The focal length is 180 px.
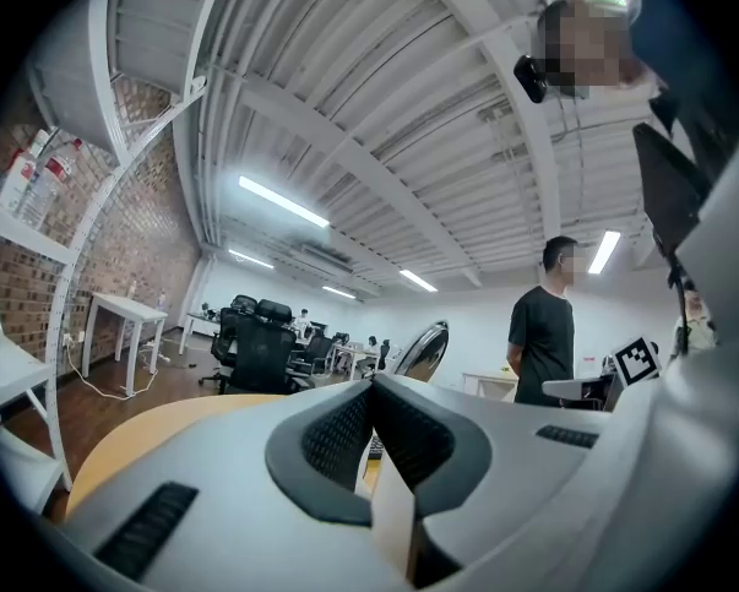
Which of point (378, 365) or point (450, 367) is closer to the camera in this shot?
point (450, 367)

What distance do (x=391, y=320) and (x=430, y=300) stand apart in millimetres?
1162

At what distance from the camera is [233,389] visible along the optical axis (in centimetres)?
114.1

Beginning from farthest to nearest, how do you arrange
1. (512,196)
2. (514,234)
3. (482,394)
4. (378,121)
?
(482,394) → (514,234) → (512,196) → (378,121)

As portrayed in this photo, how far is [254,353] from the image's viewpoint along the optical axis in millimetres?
1347

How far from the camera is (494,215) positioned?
2101 millimetres

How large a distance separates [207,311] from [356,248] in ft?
9.95

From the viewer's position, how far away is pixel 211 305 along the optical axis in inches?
135.97

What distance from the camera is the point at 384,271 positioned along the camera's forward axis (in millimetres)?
3995

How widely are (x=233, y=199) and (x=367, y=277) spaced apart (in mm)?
3383

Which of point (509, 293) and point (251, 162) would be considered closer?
point (251, 162)

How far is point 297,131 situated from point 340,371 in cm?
485.2

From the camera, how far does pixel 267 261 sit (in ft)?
13.50

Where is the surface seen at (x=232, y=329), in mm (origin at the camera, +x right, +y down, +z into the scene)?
(-1594, 397, 1862)

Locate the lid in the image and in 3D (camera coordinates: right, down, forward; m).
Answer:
(422, 348), at (0.058, 0.058, 0.196)

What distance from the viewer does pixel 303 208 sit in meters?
1.89

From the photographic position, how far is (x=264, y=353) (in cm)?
139.6

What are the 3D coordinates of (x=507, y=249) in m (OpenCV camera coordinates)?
(2.407, -0.794, 2.711)
